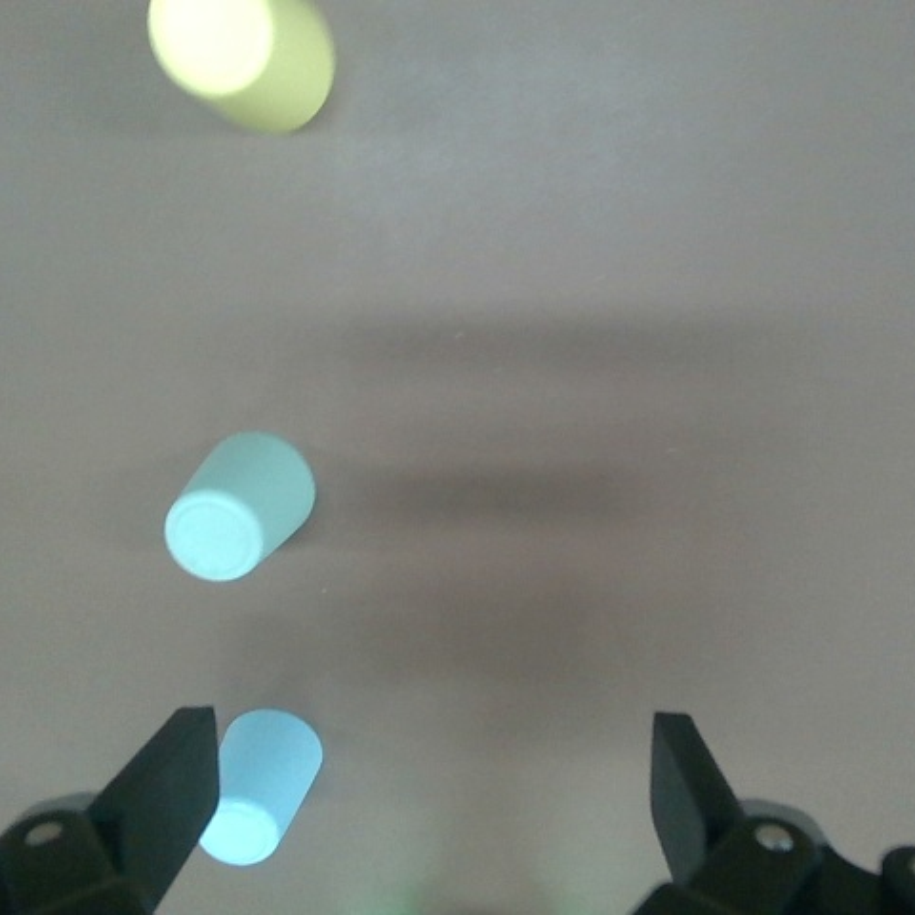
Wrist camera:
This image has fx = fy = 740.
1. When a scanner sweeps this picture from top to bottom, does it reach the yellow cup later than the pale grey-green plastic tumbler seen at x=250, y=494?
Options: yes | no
no
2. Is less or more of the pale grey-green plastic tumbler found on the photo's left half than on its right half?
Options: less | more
more
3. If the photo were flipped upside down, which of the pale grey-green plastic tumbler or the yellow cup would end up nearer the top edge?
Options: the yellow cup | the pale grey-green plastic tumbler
the pale grey-green plastic tumbler
